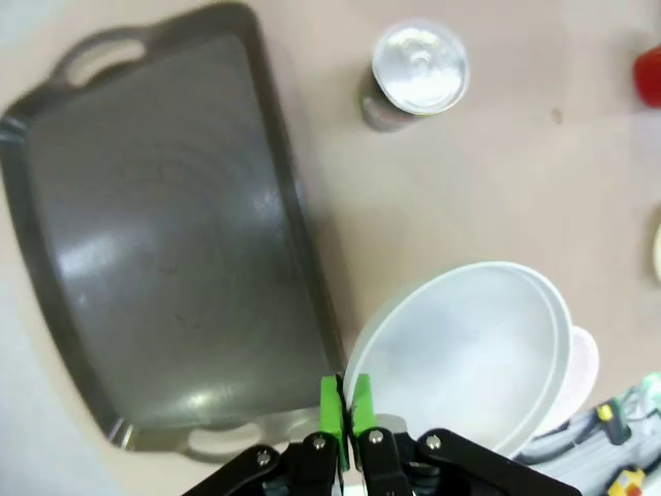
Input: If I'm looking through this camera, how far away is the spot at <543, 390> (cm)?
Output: 14.1 centimeters
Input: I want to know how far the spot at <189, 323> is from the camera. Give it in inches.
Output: 12.6 inches
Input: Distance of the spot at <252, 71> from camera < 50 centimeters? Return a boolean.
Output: true
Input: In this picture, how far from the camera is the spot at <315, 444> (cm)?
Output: 9.7 centimeters
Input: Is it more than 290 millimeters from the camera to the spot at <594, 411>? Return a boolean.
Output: true
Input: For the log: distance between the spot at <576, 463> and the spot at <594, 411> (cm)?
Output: 14.5 centimeters
